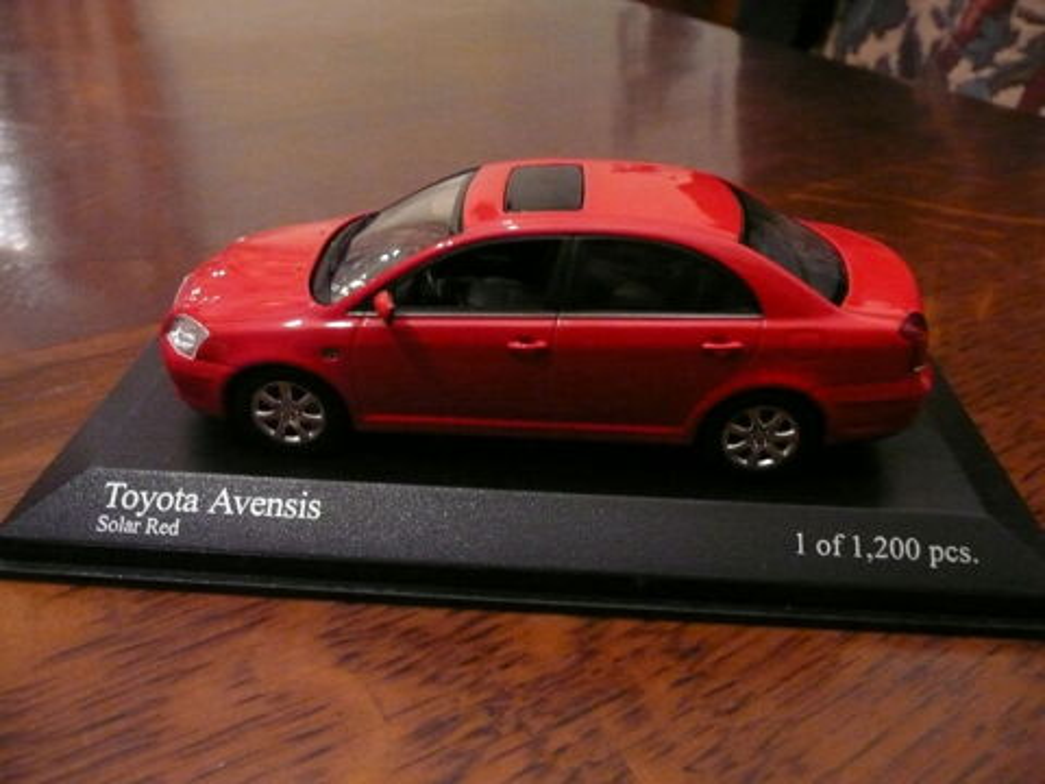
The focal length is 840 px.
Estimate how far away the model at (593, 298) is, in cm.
12.3
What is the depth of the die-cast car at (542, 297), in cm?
12.3
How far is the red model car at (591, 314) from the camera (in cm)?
12.3
